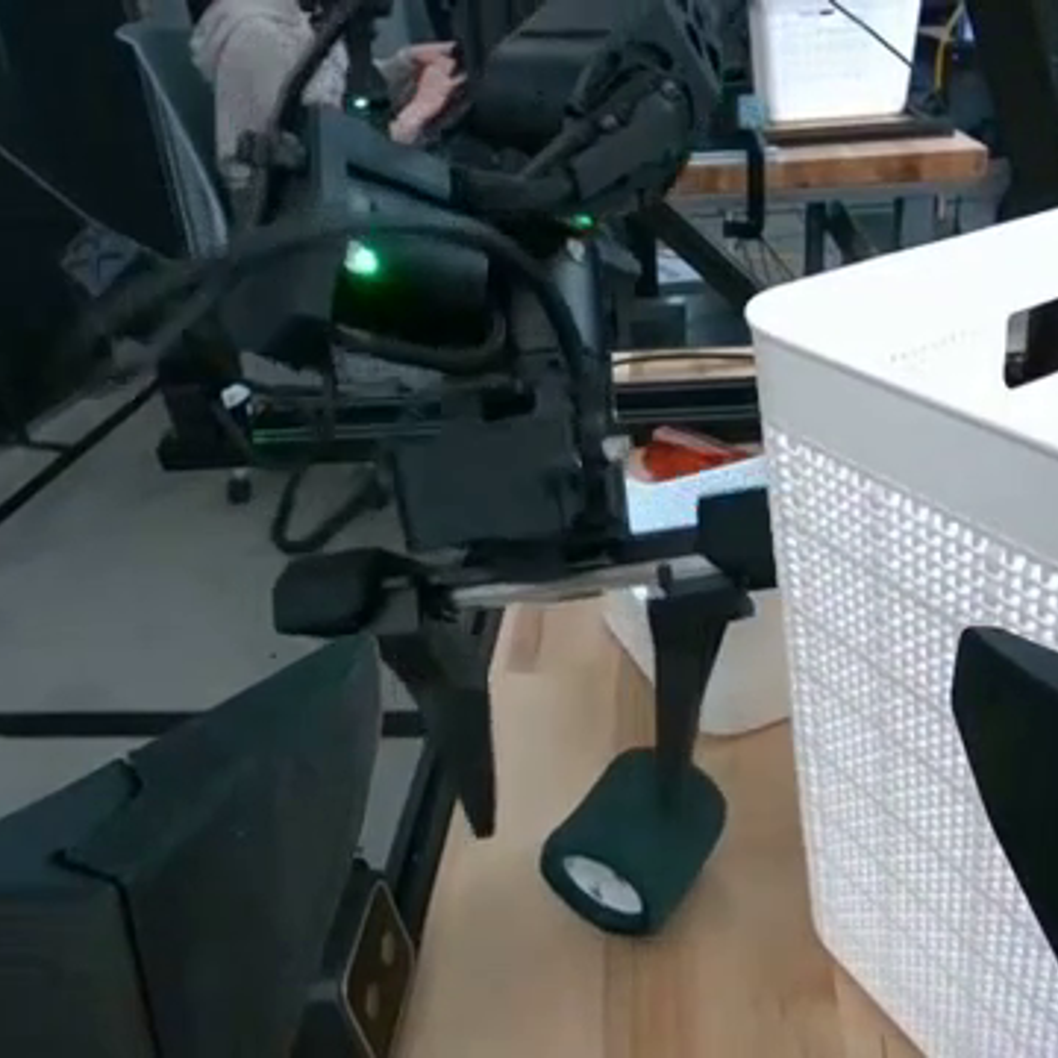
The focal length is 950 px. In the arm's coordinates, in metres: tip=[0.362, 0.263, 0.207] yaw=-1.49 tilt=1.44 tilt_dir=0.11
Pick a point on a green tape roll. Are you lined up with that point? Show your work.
Green tape roll: pixel (630, 841)
Going straight down, the gripper lands: below the image
Offset right in the image ≈ -0.025 m
Offset up in the image ≈ 0.141 m
Image right, in the arm's axes = (cos(yaw), sin(yaw)) = (cos(-1.49), sin(-1.49)) = (0.081, -0.997)
Image up, in the arm's axes = (-sin(yaw), cos(yaw)) = (0.997, 0.081)
Move = offset right × image right + offset up × image up = -0.025 × (0.081, -0.997) + 0.141 × (0.997, 0.081) = (0.139, 0.036) m
Goal = tip + move = (0.362, 0.263) + (0.139, 0.036) = (0.501, 0.299) m
Distance to move = √(0.139² + 0.036²) = 0.144 m
Lined up (within 0.02 m)? 0.144 ≥ 0.02, so no
